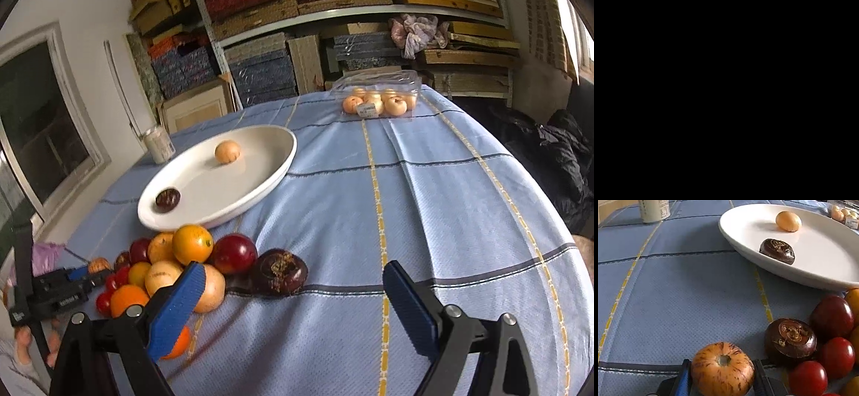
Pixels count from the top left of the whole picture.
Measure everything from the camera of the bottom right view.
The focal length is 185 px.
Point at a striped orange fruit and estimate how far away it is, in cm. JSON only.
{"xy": [723, 371], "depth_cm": 10.2}
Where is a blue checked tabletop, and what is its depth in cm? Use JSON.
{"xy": [676, 299], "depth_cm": 18.0}
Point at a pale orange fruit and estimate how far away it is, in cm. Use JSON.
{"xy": [788, 221], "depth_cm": 26.2}
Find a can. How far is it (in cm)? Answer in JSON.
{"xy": [653, 201], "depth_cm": 29.2}
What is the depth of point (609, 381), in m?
0.121
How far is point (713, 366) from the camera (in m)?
0.104
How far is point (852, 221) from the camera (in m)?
0.353
